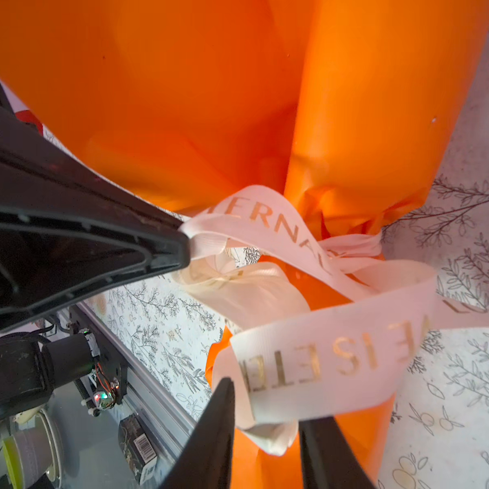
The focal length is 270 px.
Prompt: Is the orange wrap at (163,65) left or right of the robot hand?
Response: left

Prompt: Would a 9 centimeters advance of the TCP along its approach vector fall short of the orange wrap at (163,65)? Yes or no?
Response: no

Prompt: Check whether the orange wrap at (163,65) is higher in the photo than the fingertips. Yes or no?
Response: yes

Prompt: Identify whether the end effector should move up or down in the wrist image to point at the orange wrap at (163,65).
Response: up

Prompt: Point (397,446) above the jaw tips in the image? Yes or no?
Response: no

